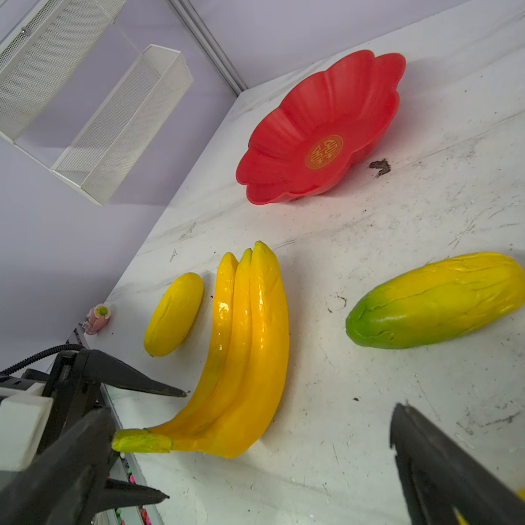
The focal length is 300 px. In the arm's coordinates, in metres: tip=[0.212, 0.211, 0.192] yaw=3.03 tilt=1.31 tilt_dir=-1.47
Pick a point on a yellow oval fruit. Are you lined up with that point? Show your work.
Yellow oval fruit: at (175, 313)
Spot straight below the gripper: (415, 491)
Gap right in the image ≈ -0.225 m
Gap up in the image ≈ 0.196 m
Image right, in the arm's axes = (cos(yaw), sin(yaw)) = (cos(3.03), sin(3.03)) = (-0.994, 0.111)
Image up, in the arm's axes = (-sin(yaw), cos(yaw)) = (-0.111, -0.994)
Move = gap right × image right + gap up × image up = -0.225 × (-0.994, 0.111) + 0.196 × (-0.111, -0.994) = (0.202, -0.220) m
Goal = tip + move = (0.212, 0.211) + (0.202, -0.220) = (0.414, -0.009) m
Length of the move = √(0.202² + (-0.220)²) = 0.299 m
Lined up (within 0.02 m)? 0.299 ≥ 0.02, so no
